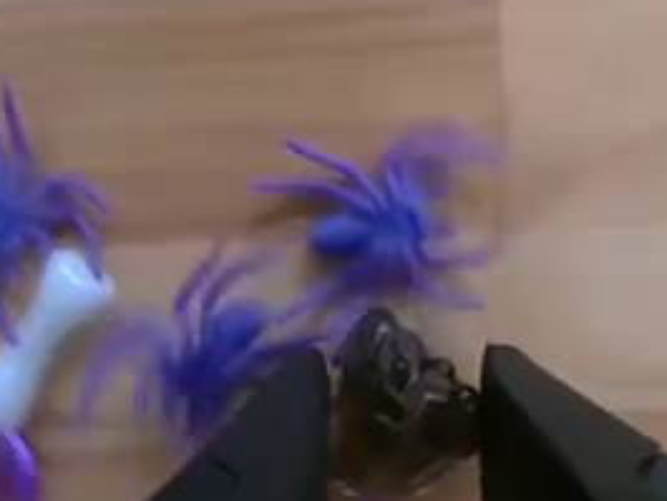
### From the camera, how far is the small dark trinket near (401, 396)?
106 mm.

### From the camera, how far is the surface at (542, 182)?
112 mm.

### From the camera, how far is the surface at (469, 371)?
114 mm.

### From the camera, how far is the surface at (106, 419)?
112 mm.

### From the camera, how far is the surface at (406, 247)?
111 mm.

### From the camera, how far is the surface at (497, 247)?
113 mm.

